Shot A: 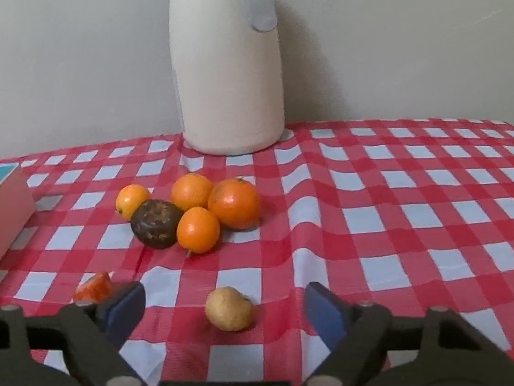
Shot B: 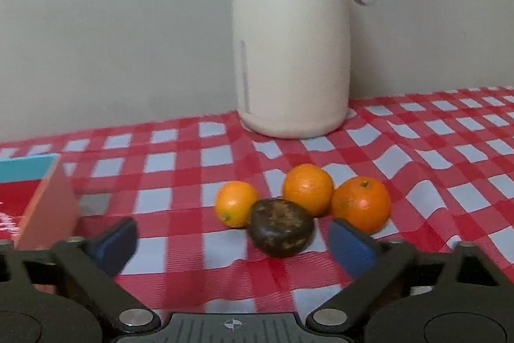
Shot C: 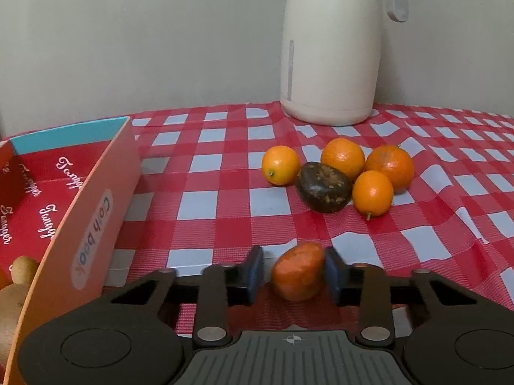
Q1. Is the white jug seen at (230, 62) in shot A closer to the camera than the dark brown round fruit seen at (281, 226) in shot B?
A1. No.

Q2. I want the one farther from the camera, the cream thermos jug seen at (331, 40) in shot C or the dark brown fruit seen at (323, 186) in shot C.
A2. cream thermos jug

